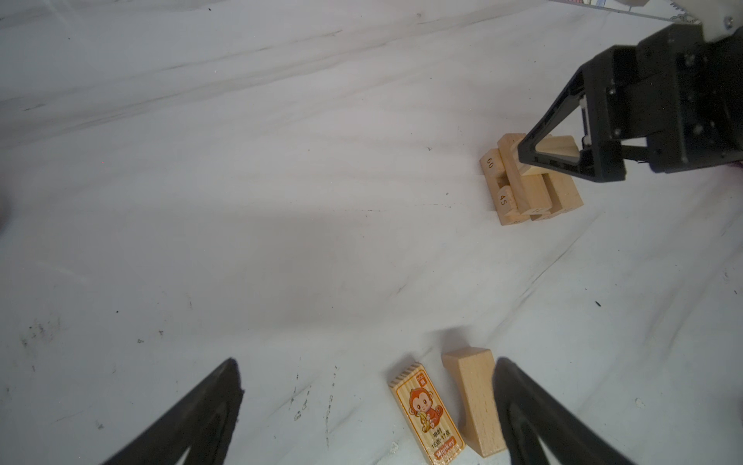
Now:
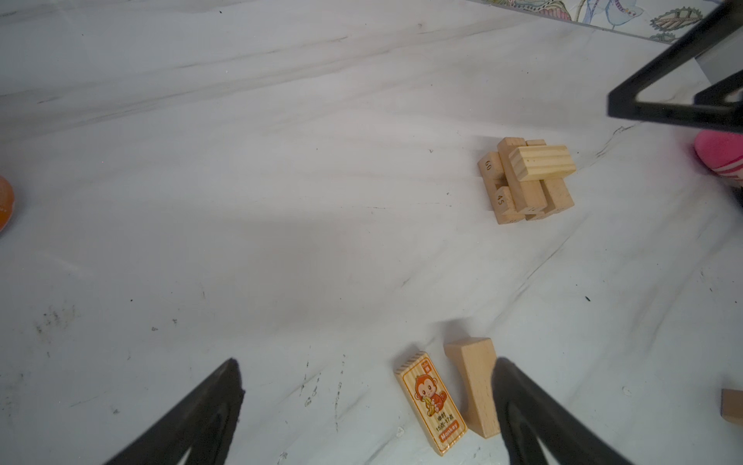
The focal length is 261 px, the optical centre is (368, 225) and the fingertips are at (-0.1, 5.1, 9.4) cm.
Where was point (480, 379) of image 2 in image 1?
[478, 393]
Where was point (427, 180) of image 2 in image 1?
[425, 180]
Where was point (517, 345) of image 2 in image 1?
[520, 354]
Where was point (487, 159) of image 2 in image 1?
[489, 156]
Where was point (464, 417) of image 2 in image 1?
[461, 433]
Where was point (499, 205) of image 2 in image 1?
[502, 205]
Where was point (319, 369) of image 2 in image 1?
[310, 381]
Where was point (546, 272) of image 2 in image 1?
[553, 276]
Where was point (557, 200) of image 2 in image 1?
[564, 200]
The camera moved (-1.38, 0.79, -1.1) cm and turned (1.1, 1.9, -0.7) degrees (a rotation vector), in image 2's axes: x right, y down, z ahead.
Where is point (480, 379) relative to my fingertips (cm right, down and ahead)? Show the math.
Same point in image 1: (478, 393)
Lens distortion: small
With the camera's turn undone = (478, 393) rotated by (-1.1, -1.9, 0.7) degrees = (467, 399)
Parallax in y = 399 - 379 = 20 px
Pixels from centre = 399 - 225 = 174 px
Depth = (focal length * move down - pixels from centre * move ahead) / parallax = (261 * 0.79 - 174 * (-1.1)) / 20 = (206.19 - (-191.4)) / 20 = 397.59 / 20 = 19.9 cm
Right of the camera ~ 8.6 cm
Down from the camera ~ 11.0 cm
From the fingertips = (right, down, depth) - fingertips = (8.6, 11.0, 19.9) - (-0.1, 5.1, 9.4) = (8.7, 5.9, 10.5) cm
Between the fingers? no
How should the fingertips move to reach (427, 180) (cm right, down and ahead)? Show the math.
Same point in image 1: (425, 180)
Lens distortion: small
With the camera's turn undone = (425, 180) rotated by (-1.1, -1.9, 0.7) degrees = (416, 186)
Parallax in x = 416 - 427 = -11 px
Pixels from centre = 416 - 368 = 48 px
Depth = (focal length * move right - pixels from centre * move ahead) / parallax = (261 * (-1.38) - 48 * (-1.1)) / (-11) = (-360.18 - (-52.8)) / (-11) = -307.38 / (-11) = 27.9 cm
Right of the camera ~ 6.3 cm
Down from the camera ~ -4.5 cm
From the fingertips = (right, down, depth) - fingertips = (6.3, -4.5, 27.9) - (-0.1, 5.1, 9.4) = (6.4, -9.6, 18.5) cm
Between the fingers? no
